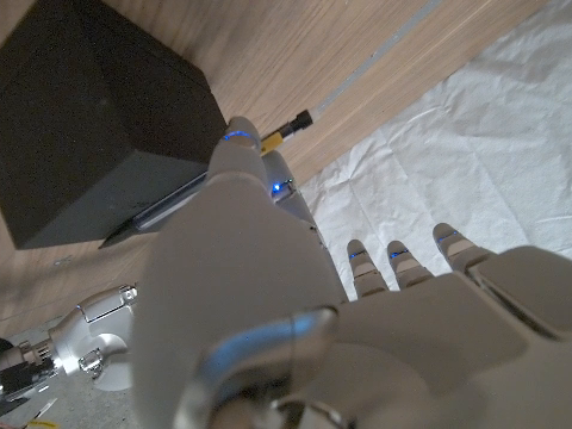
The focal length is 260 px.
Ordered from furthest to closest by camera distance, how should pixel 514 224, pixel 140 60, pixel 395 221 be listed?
pixel 395 221, pixel 514 224, pixel 140 60

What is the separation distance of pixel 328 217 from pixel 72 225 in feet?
1.820

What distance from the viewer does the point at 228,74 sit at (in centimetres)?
21.1

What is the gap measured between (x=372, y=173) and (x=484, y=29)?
0.909 feet

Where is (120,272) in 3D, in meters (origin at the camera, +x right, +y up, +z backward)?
(-0.365, -0.120, -0.618)

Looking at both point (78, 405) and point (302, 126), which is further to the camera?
point (78, 405)

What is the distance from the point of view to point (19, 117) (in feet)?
0.420

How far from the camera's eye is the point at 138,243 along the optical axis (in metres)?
0.492

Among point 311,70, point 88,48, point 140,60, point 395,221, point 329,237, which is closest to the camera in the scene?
point 88,48

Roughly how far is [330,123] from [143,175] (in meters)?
0.324

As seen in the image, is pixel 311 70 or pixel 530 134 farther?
pixel 530 134

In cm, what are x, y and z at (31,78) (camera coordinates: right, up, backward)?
(-10.7, 5.3, -12.5)

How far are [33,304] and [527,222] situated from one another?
88.3cm

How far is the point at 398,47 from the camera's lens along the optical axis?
291mm

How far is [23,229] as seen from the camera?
131 millimetres

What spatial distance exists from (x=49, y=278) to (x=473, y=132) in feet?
2.382

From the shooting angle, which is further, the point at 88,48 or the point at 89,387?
the point at 89,387

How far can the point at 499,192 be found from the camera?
43.0cm

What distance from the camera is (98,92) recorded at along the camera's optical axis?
0.368ft

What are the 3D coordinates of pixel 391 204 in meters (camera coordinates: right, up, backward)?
(0.229, 0.020, -0.552)

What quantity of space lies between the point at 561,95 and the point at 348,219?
400mm

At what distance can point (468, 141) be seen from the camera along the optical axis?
450 mm

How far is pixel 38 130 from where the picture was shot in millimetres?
124
